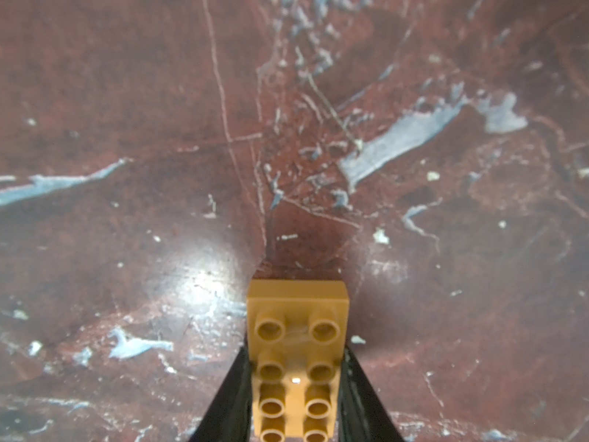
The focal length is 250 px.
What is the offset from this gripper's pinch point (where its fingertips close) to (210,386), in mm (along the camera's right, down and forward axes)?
(-35, 15, 8)

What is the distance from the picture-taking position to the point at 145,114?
6.6 cm

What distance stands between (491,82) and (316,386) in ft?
0.327

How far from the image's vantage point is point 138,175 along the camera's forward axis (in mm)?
72

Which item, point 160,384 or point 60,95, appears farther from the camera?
point 160,384

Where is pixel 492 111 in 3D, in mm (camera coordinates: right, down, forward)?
(52, -27, 65)

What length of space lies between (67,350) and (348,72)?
5.32 inches

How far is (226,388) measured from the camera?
0.072m

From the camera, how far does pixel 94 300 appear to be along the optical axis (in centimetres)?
8.8

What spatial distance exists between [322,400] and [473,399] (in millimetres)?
71

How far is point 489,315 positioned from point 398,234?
4.8cm

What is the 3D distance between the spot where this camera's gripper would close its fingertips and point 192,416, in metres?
0.057

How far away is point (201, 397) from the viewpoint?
0.349 ft

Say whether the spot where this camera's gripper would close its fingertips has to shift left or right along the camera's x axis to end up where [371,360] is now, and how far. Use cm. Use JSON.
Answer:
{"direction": "right", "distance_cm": 3.0}

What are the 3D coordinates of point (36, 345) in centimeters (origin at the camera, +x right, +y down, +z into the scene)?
(-10.0, 4.5, 9.6)

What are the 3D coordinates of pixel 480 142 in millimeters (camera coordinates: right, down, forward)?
(51, -20, 68)

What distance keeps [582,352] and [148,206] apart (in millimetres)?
164

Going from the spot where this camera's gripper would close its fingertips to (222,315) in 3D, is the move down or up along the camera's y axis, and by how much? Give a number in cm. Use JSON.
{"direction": "up", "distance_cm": 1.7}

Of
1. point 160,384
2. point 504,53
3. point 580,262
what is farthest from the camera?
point 160,384

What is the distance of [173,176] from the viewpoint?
0.072 m

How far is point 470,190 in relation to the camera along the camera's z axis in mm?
73

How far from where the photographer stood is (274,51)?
0.060 meters

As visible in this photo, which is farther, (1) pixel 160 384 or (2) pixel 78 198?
(1) pixel 160 384

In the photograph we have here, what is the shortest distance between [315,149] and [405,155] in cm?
2.5

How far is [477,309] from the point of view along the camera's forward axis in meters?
0.089

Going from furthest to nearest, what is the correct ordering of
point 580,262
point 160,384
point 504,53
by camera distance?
point 160,384, point 580,262, point 504,53

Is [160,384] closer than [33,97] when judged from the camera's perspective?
No
